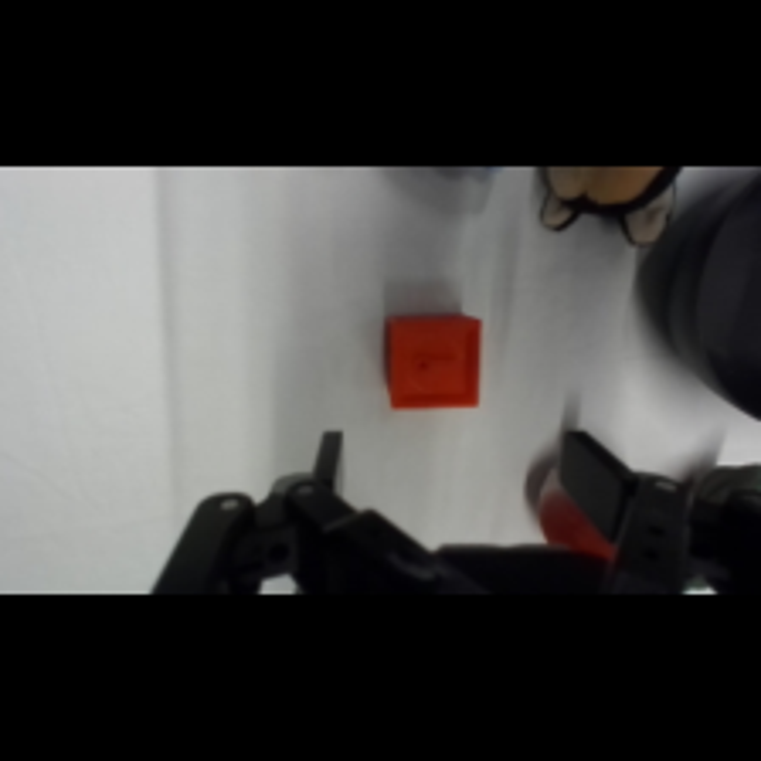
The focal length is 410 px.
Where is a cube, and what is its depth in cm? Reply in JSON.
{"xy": [429, 361], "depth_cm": 25.2}
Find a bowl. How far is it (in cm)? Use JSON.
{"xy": [715, 280], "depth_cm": 26.7}
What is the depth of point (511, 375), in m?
0.31
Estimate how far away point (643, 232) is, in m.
0.24
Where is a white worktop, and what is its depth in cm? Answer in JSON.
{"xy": [205, 341], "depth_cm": 30.0}
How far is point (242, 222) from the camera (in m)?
0.28
